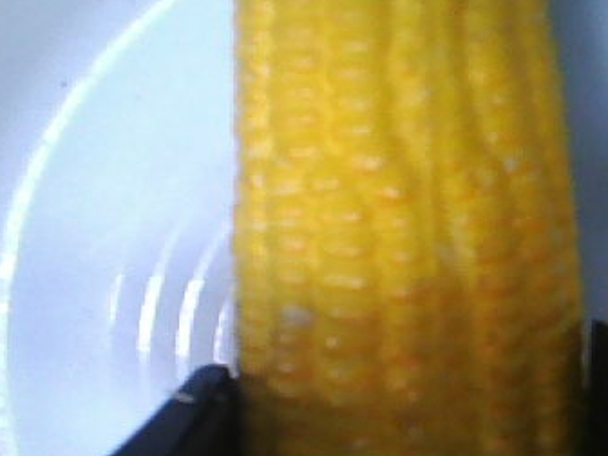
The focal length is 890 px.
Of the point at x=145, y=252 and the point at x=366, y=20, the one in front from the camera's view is the point at x=366, y=20.
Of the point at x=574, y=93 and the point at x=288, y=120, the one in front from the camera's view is the point at x=288, y=120.
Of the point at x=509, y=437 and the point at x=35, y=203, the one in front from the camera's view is the point at x=509, y=437.
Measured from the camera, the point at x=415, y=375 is 10.3 centimetres away.
